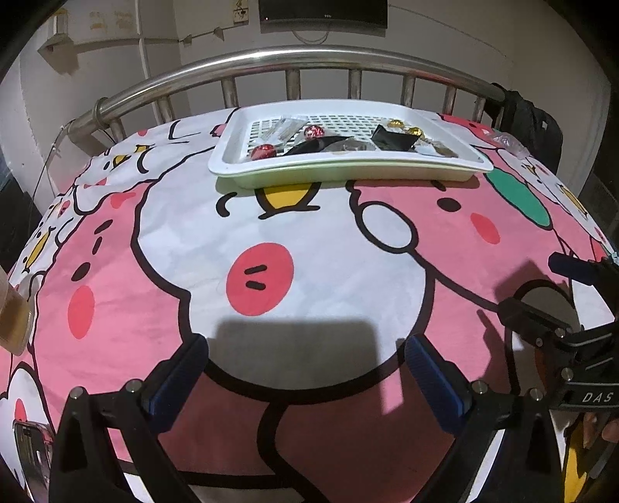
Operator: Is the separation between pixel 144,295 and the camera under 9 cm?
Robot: Nope
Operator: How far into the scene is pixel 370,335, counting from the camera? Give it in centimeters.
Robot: 12.6 cm
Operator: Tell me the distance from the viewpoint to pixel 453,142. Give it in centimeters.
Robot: 25.2 cm
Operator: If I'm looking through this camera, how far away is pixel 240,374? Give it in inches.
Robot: 4.5 in
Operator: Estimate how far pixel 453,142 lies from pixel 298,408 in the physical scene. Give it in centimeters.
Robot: 35.4 cm
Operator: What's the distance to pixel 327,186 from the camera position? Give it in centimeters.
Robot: 21.5 cm
